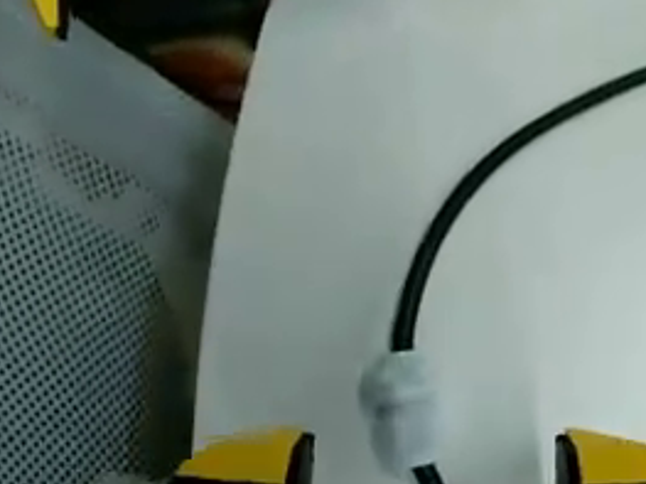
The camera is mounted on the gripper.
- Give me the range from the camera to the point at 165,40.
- 56.3 cm.
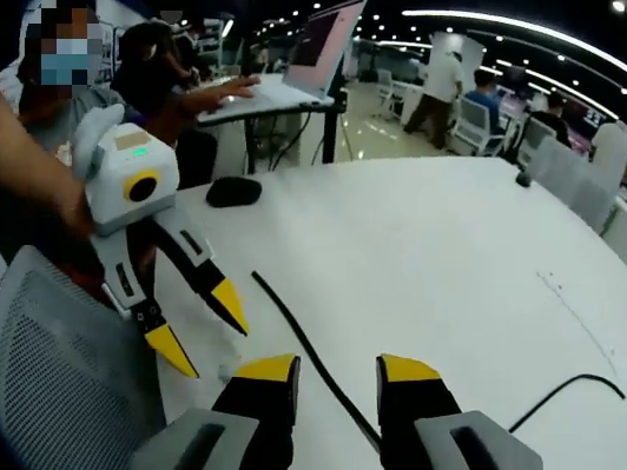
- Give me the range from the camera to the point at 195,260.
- 18.9 cm.
